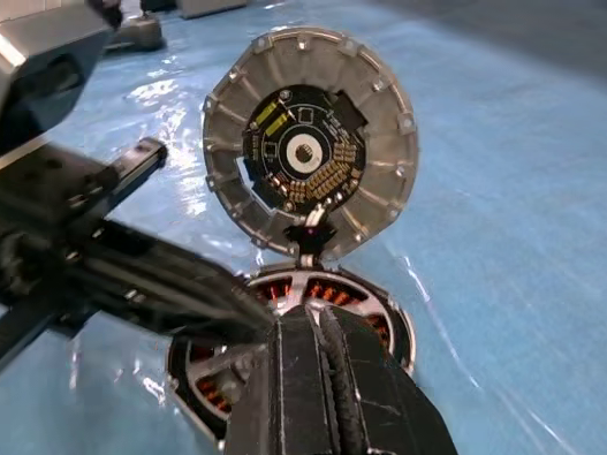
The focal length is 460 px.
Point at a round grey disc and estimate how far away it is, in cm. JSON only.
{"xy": [320, 58], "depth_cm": 16.2}
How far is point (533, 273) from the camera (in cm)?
22.4
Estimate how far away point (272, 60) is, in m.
0.170
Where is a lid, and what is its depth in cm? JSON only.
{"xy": [310, 127], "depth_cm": 17.8}
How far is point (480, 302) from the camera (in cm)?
21.5
